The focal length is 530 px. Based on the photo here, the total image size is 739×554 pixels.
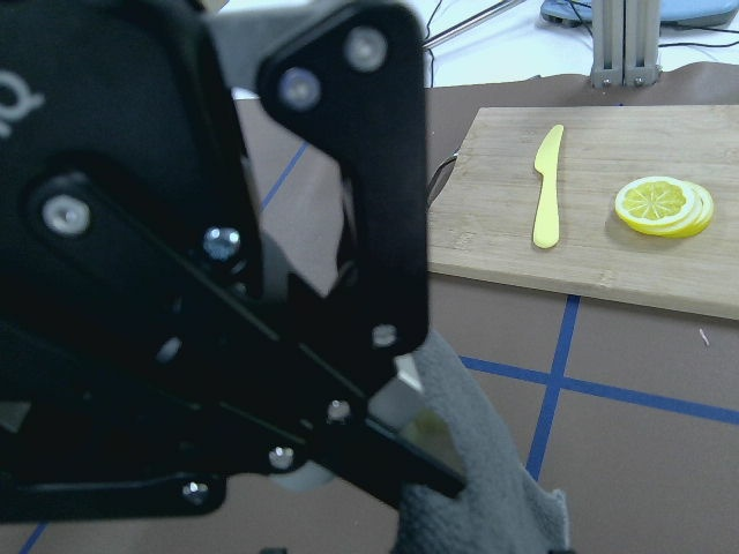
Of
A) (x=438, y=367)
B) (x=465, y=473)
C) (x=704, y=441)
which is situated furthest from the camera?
(x=704, y=441)

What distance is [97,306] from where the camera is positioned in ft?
0.292

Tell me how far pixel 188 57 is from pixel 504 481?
0.424 feet

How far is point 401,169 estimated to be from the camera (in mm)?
88

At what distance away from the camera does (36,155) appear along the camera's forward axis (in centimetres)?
7.6

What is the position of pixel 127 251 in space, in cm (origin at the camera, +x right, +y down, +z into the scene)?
(-3.9, -0.4, 8.5)

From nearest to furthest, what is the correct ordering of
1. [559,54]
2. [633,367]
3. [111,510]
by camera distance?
[111,510] → [633,367] → [559,54]

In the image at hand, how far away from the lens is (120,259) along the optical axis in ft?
0.279

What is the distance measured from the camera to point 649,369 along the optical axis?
1.280 ft

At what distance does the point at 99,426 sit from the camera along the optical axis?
10.1 centimetres

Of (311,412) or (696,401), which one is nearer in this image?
(311,412)

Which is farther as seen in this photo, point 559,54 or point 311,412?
point 559,54

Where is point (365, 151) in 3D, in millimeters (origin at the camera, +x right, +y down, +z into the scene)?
(-1, -20, 85)

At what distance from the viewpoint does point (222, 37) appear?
7.6 cm

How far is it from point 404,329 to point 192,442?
1.92 inches

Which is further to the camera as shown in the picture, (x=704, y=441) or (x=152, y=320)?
(x=704, y=441)

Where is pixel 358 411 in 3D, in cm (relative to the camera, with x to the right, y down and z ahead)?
(-0.3, 3.0, 11.6)

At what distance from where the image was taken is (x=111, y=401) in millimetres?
98

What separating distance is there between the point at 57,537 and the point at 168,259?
0.513m

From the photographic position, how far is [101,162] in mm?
78

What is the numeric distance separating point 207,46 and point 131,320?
4.7cm

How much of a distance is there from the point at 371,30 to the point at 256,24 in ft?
0.053
